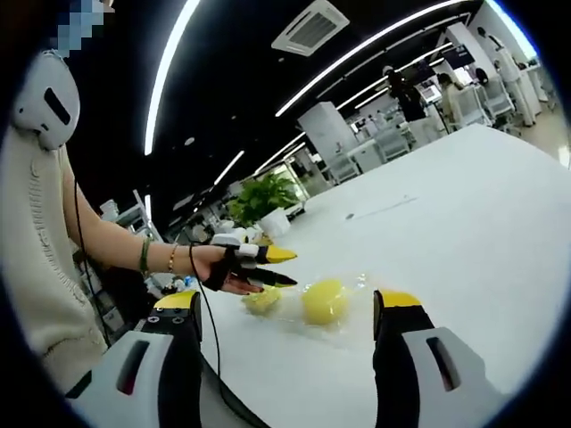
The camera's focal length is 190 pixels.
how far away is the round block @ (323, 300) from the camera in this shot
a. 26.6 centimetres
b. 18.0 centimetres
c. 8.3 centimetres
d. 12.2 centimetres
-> a. 26.6 centimetres
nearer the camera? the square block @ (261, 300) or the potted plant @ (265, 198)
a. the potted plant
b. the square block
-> b. the square block
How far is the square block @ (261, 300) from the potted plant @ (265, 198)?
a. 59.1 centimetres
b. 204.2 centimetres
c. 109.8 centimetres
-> a. 59.1 centimetres
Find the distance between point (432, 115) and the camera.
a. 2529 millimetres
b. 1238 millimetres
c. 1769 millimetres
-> c. 1769 millimetres
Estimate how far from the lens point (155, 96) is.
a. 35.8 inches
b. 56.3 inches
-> b. 56.3 inches
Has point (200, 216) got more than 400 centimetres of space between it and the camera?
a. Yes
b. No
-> a. Yes
